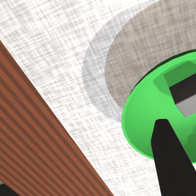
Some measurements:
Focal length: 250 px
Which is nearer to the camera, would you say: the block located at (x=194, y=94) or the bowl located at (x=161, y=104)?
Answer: The block.
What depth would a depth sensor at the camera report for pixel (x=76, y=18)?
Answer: About 23.4 cm.
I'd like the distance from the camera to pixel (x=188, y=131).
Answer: About 31.3 cm.
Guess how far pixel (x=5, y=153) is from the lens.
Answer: About 36.3 cm.
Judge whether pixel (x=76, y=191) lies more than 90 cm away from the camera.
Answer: No.
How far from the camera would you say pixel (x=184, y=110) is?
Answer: About 26.5 cm.
